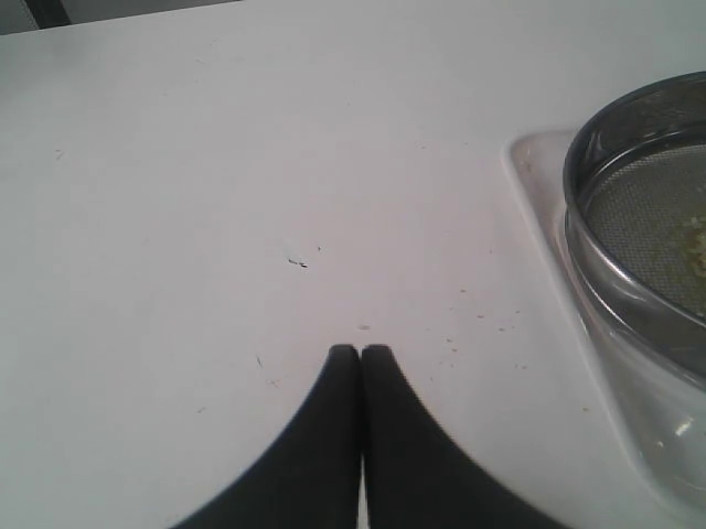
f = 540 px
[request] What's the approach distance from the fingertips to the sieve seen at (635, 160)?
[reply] 23.0 cm.
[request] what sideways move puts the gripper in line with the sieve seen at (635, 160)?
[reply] Right 17.2 cm.
